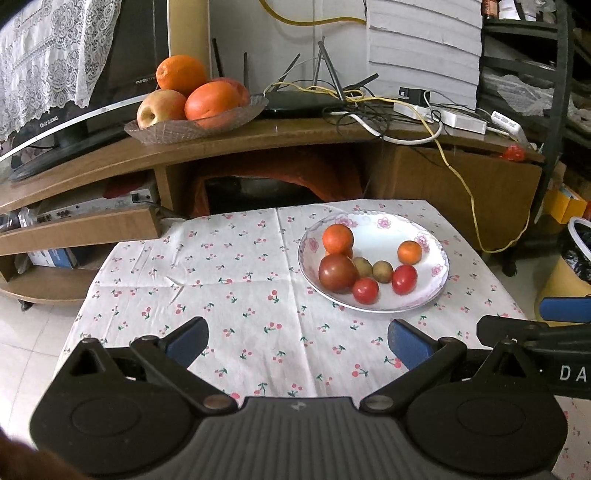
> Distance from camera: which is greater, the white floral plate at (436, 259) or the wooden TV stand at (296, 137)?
My answer is the wooden TV stand.
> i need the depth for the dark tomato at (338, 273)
Looks like 281mm.
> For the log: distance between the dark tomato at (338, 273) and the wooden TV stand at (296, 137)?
Close to 228mm.
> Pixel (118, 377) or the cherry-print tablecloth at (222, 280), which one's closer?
Pixel (118, 377) sits closer.
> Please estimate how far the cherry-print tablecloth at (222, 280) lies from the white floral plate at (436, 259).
About 269mm.
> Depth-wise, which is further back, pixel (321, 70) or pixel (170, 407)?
Pixel (321, 70), it's more distant.
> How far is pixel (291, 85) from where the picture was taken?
Maybe 573mm.
